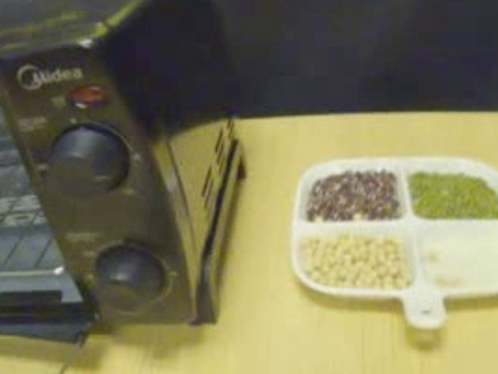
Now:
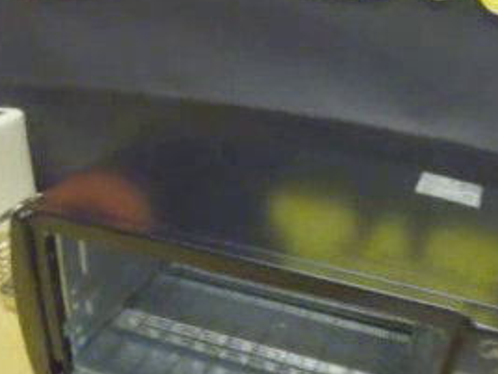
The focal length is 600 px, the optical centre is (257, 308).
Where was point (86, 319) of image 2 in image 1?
out of view
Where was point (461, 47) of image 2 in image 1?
out of view
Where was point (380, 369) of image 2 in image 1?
hidden
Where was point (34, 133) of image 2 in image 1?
out of view
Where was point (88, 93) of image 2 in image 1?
out of view
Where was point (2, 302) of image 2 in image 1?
out of view
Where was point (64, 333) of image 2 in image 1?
out of view
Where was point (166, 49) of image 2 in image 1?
out of view
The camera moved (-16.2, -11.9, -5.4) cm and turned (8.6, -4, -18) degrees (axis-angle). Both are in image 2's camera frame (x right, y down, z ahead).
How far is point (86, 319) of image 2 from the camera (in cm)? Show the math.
In image 1: out of view, so can't triangulate
Estimated depth ≈ 44.9 cm
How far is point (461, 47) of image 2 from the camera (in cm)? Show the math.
In image 1: out of view, so can't triangulate
Estimated depth ≈ 55.9 cm
